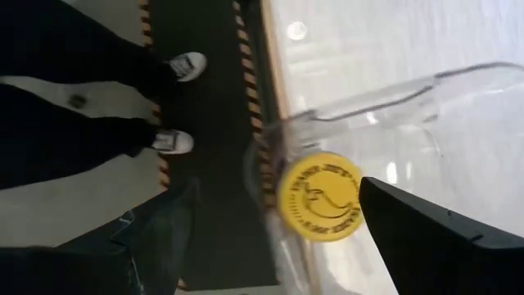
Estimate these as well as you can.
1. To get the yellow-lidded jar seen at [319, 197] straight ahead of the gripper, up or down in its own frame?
Down.
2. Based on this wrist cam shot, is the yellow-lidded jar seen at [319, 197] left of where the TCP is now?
No.
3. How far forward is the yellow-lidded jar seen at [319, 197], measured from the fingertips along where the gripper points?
Roughly 3.2 centimeters.
